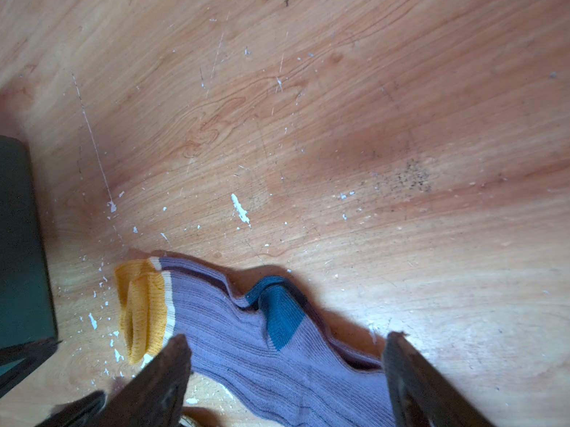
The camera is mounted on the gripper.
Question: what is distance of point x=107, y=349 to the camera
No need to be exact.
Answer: Approx. 30 cm.

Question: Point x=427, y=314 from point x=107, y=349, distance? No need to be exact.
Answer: Approx. 35 cm.

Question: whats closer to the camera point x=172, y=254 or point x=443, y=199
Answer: Point x=443, y=199.

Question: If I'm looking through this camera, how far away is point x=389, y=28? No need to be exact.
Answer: Approx. 16 cm.

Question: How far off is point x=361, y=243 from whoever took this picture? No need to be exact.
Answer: Approx. 18 cm.

